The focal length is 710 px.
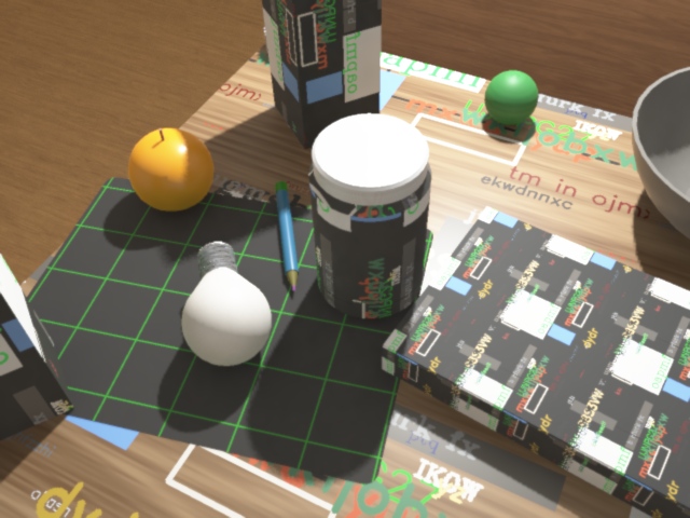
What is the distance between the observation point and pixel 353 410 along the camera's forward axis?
444mm

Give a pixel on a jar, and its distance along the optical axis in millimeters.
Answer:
[370, 214], 408 millimeters

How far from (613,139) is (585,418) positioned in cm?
29.2

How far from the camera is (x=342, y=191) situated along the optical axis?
0.402 m

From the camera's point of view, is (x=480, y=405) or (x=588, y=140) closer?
(x=480, y=405)

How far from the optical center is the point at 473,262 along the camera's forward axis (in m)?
0.485

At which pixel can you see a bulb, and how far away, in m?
(224, 311), 0.429 m

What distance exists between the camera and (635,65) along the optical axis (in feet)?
2.855

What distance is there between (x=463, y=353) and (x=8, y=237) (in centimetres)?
169.3

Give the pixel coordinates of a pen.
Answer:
(287, 233)

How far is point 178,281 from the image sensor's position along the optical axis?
516mm

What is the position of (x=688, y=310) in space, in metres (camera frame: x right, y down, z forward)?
(0.220, 0.033, 0.455)

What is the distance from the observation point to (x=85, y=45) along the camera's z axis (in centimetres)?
241.6

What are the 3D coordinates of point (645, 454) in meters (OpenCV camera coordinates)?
(0.166, 0.108, 0.392)

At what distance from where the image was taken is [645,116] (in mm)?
541

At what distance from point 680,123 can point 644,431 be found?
11.16 inches

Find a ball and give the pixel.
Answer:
(511, 97)

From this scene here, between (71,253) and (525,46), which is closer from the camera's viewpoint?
(71,253)

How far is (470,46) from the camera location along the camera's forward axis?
959mm

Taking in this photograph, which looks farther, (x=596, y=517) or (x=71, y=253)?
(x=71, y=253)

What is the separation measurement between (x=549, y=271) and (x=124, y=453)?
0.972 feet
